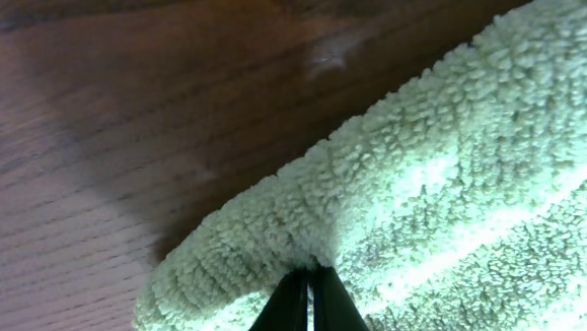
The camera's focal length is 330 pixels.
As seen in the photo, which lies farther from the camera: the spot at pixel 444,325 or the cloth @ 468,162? the spot at pixel 444,325
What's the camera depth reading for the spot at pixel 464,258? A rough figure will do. 4 inches
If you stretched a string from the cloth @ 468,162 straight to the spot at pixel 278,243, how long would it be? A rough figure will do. 2 inches
